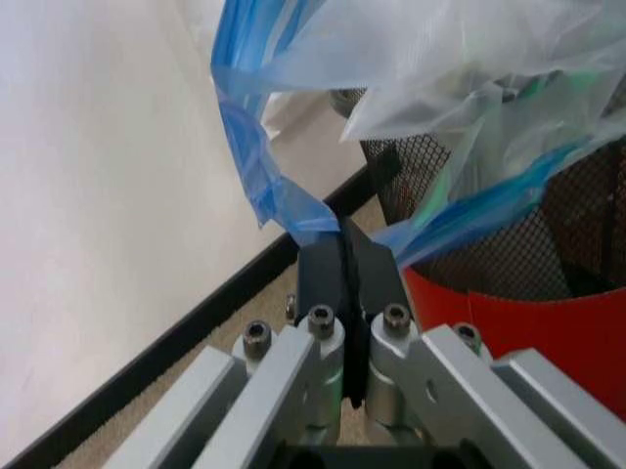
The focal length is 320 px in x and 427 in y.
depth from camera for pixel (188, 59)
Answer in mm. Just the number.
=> 448
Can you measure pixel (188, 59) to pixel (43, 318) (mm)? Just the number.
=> 360
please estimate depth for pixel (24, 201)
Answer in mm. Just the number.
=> 422
